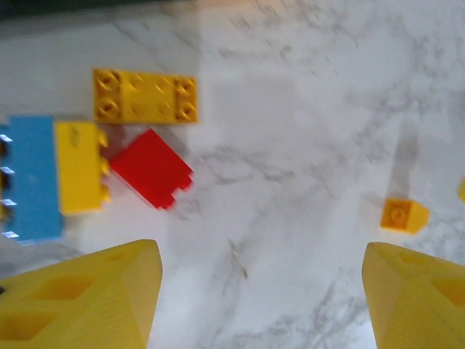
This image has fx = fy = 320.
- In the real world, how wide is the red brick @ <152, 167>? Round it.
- 4 centimetres
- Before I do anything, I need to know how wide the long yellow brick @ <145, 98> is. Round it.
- 3 centimetres
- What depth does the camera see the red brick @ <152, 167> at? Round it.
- 19 centimetres
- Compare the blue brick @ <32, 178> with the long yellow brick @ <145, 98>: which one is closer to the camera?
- The blue brick
